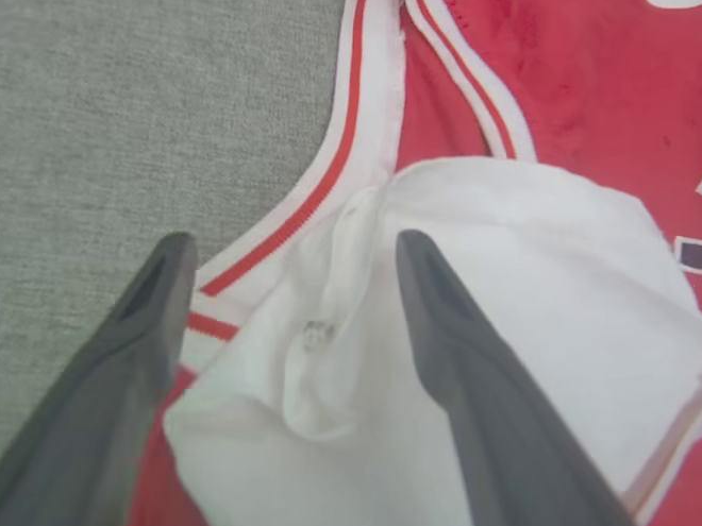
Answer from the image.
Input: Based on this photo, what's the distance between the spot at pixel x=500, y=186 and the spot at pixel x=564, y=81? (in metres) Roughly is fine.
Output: Around 0.07 m, point to point.
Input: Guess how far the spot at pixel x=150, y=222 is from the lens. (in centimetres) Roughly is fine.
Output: Somewhere near 13 cm.
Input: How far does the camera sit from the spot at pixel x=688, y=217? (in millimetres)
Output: That's 188 mm.
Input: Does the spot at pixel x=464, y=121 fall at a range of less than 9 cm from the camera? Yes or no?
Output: no
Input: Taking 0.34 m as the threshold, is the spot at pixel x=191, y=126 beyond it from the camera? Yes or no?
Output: no
